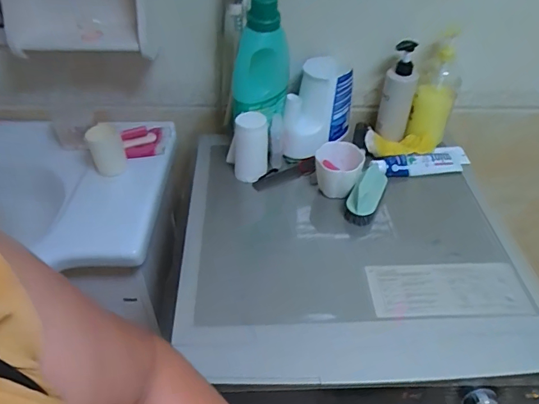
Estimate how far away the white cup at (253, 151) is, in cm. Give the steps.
Edges: (250, 111), (250, 183)
Real size ≈ 14.8 cm
Size in the image = 183 - 111 = 72 px
Focal length ≈ 430 px
Distance = focal length * real size / size in the image = 430 * 14.8 / 72 = 88.4 cm
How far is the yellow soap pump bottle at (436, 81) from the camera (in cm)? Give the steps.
Edges: (457, 30), (435, 145)
Real size ≈ 25.0 cm
Size in the image = sqrt((457 - 435)^2 + (145 - 30)^2) = 117 px
Distance = focal length * real size / size in the image = 430 * 25.0 / 117 = 91.9 cm
